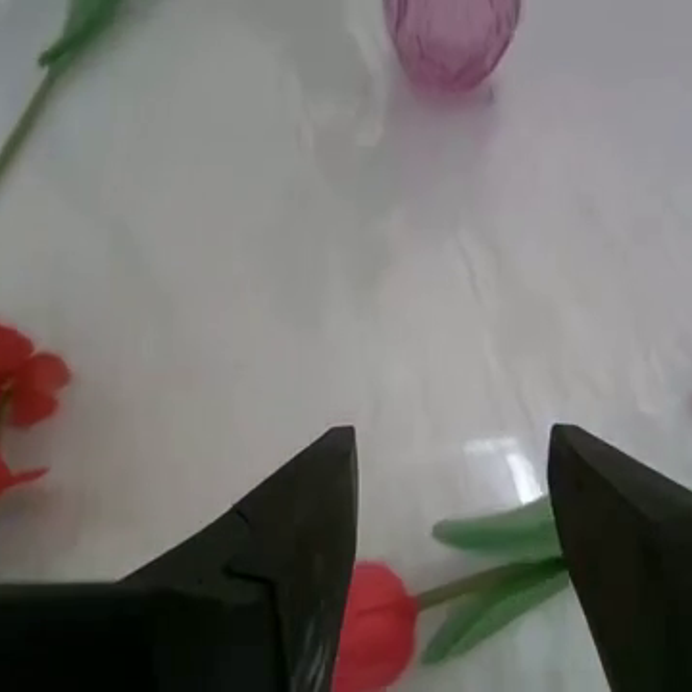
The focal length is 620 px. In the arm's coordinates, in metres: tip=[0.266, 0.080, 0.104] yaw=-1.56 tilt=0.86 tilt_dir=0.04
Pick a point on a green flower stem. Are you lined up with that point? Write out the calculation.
Green flower stem: pixel (491, 577)
Where the gripper would land if lowered vertically: (438, 563)
Error right in the image ≈ 0.017 m
Error up in the image ≈ -0.004 m
Image right, in the arm's axes = (cos(yaw), sin(yaw)) = (cos(-1.56), sin(-1.56)) = (0.011, -1.000)
Image up, in the arm's axes = (-sin(yaw), cos(yaw)) = (1.000, 0.011)
Move = error right * image right + error up * image up = 0.017 * (0.011, -1.000) + (-0.004) * (1.000, 0.011) = (-0.004, -0.017) m
Goal = tip + move = (0.266, 0.080) + (-0.004, -0.017) = (0.262, 0.063) m
Length of the move = sqrt((-0.004)^2 + (-0.017)^2) = 0.017 m
Lined up (within 0.02 m)? 0.017 < 0.02, so yes
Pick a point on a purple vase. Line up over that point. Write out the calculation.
Purple vase: pixel (452, 35)
Where the gripper would land if lowered vertically: (438, 563)
Error right in the image ≈ 0.010 m
Error up in the image ≈ 0.201 m
Image right, in the arm's axes = (cos(yaw), sin(yaw)) = (cos(-1.56), sin(-1.56)) = (0.011, -1.000)
Image up, in the arm's axes = (-sin(yaw), cos(yaw)) = (1.000, 0.011)
Move = error right * image right + error up * image up = 0.010 * (0.011, -1.000) + 0.201 * (1.000, 0.011) = (0.201, -0.008) m
Goal = tip + move = (0.266, 0.080) + (0.201, -0.008) = (0.467, 0.072) m
Length of the move = sqrt(0.201^2 + (-0.008)^2) = 0.201 m
Lined up before the move (within 0.02 m)? 0.201 >= 0.02, so no
